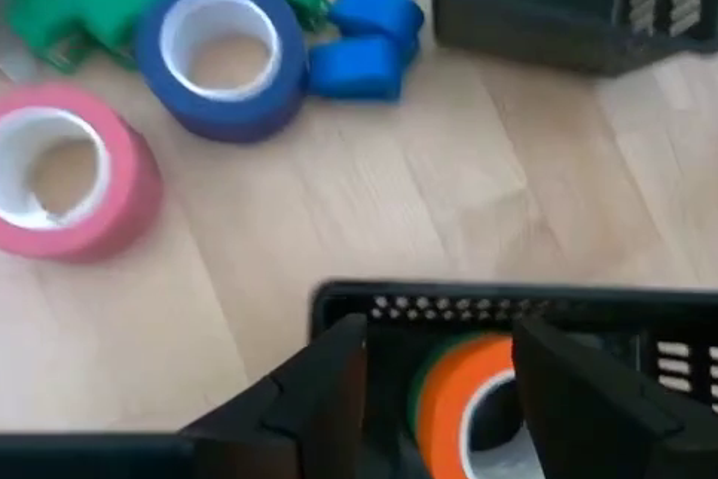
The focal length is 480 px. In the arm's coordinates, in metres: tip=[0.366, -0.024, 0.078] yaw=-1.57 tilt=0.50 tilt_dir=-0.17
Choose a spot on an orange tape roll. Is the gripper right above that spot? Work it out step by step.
Orange tape roll: at (464, 421)
Going straight down, the gripper lands at: (408, 332)
Error right in the picture ≈ 0.012 m
Error up in the picture ≈ -0.025 m
Picture right, in the arm's axes = (cos(yaw), sin(yaw)) = (cos(-1.57), sin(-1.57)) = (0.001, -1.000)
Picture up, in the arm's axes = (-sin(yaw), cos(yaw)) = (1.000, 0.001)
Move = error right × picture right + error up × picture up = 0.012 × (0.001, -1.000) + (-0.025) × (1.000, 0.001) = (-0.025, -0.012) m
New position = tip + move = (0.366, -0.024) + (-0.025, -0.012) = (0.341, -0.036) m
Distance to move = √((-0.025)² + (-0.012)²) = 0.028 m
Lined up (within 0.02 m)? 0.028 ≥ 0.02, so no
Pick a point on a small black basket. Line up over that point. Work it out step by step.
Small black basket: at (700, 354)
Going straight down, the gripper lands at: (408, 332)
Error right in the picture ≈ 0.111 m
Error up in the picture ≈ -0.008 m
Picture right, in the arm's axes = (cos(yaw), sin(yaw)) = (cos(-1.57), sin(-1.57)) = (0.001, -1.000)
Picture up, in the arm's axes = (-sin(yaw), cos(yaw)) = (1.000, 0.001)
Move = error right × picture right + error up × picture up = 0.111 × (0.001, -1.000) + (-0.008) × (1.000, 0.001) = (-0.008, -0.111) m
New position = tip + move = (0.366, -0.024) + (-0.008, -0.111) = (0.358, -0.135) m
Distance to move = √((-0.008)² + (-0.111)²) = 0.111 m
Already lined up (within 0.02 m)? 0.111 ≥ 0.02, so no
